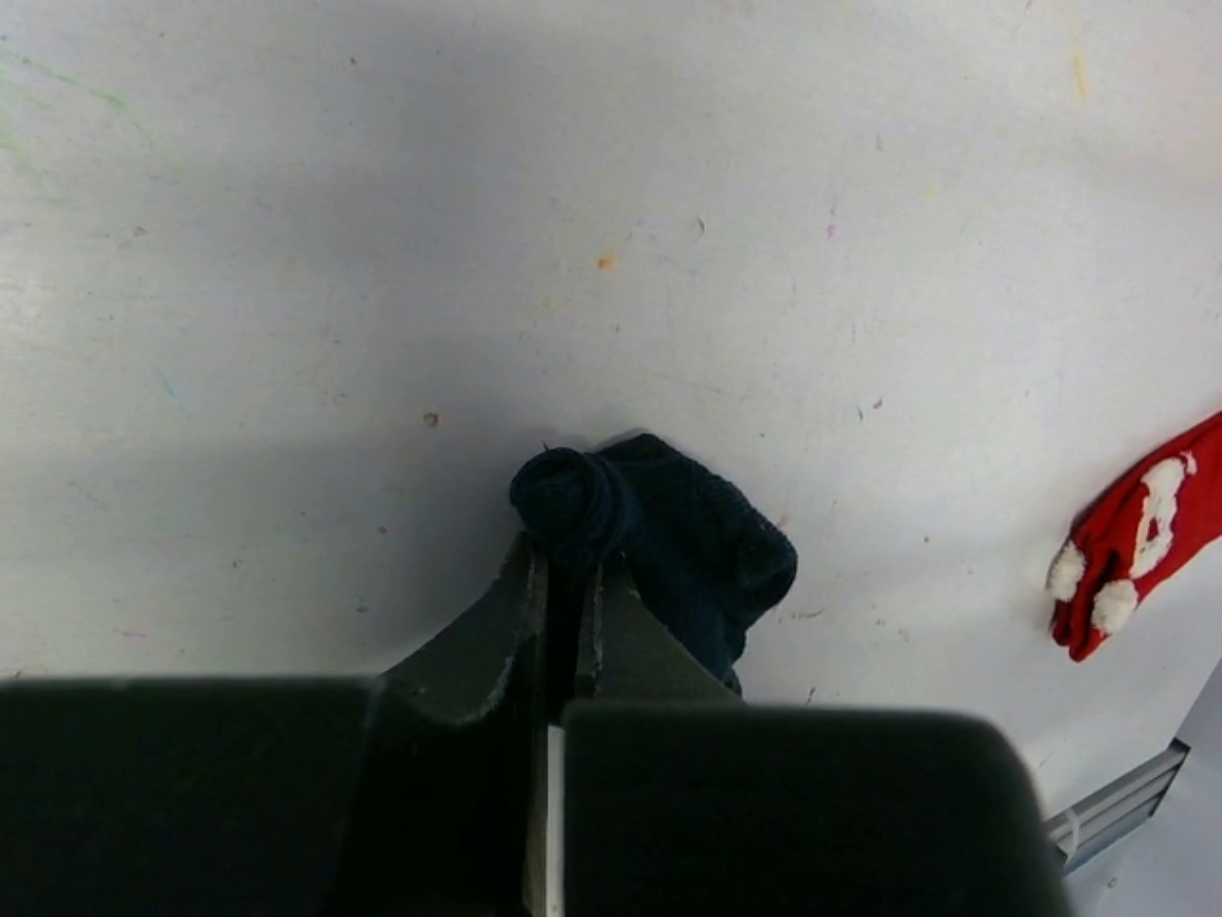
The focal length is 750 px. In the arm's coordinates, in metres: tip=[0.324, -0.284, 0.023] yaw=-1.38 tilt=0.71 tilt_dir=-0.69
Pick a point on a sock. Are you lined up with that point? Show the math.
Sock: pixel (1156, 516)
Where the gripper would land if lowered straight down: (547, 524)
Gap right in the picture: about 0.274 m
Gap up in the picture: about -0.073 m
Picture right, in the arm's axes = (cos(yaw), sin(yaw)) = (cos(-1.38), sin(-1.38)) = (0.190, -0.982)
Picture up, in the arm's axes = (-sin(yaw), cos(yaw)) = (0.982, 0.190)
Move = gap right * picture right + gap up * picture up = 0.274 * (0.190, -0.982) + (-0.073) * (0.982, 0.190) = (-0.020, -0.283) m
New position = tip + move = (0.324, -0.284) + (-0.020, -0.283) = (0.304, -0.567) m
Length of the move = sqrt((-0.020)^2 + (-0.283)^2) = 0.284 m
Lined up (within 0.02 m)? 0.284 >= 0.02, so no
